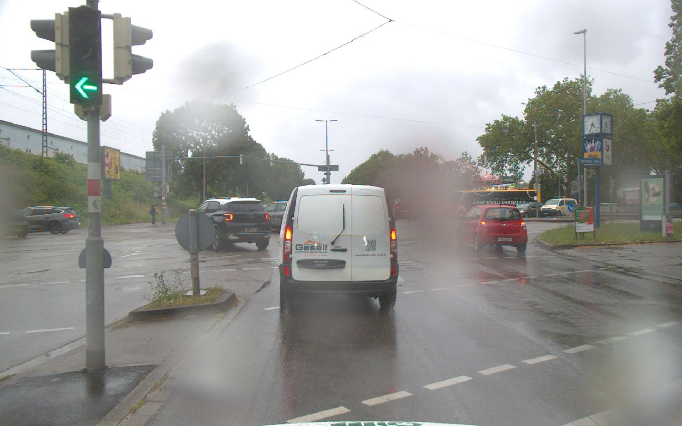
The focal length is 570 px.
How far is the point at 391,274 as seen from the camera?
7.89 metres

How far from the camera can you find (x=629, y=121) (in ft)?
252

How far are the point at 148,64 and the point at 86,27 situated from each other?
1.97 ft

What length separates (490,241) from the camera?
58.3ft

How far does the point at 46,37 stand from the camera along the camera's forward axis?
16.6ft

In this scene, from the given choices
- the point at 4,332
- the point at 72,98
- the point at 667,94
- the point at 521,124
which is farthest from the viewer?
the point at 521,124

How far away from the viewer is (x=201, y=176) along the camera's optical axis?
67437mm

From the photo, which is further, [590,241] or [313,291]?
[590,241]

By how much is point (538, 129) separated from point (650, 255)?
62.4 m

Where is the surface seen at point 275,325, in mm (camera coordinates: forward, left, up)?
(7428, 920, -1429)

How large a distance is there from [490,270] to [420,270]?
10.5 m

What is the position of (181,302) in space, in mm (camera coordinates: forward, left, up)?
(7986, 2302, -1237)

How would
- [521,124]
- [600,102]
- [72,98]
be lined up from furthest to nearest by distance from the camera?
[521,124] → [600,102] → [72,98]

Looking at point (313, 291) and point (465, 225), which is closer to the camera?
point (313, 291)

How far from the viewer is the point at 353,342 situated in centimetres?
774

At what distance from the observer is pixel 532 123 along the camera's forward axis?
74.2 meters

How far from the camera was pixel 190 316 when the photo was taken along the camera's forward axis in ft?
25.7

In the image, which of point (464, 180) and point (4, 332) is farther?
point (464, 180)

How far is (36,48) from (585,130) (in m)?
27.0

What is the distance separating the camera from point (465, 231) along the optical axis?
66.1 feet

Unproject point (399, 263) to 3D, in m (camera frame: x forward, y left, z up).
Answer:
(7.95, -0.74, -0.71)

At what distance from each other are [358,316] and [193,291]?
2.72 meters

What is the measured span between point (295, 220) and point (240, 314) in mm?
1409
